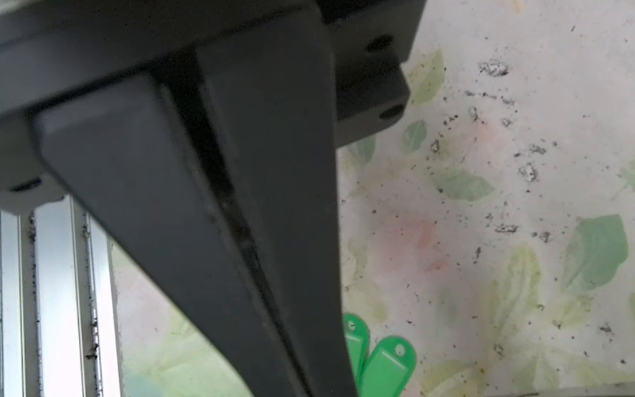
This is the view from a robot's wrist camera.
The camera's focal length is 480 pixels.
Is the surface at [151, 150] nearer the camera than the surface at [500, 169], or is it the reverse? It's the surface at [151, 150].
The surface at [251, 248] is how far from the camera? Close to 84 mm.
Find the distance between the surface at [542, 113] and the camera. It's 292 mm away.
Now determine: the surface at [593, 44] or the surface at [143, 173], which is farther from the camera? The surface at [593, 44], I'd say.
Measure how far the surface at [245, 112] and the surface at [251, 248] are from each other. It's about 21 mm.
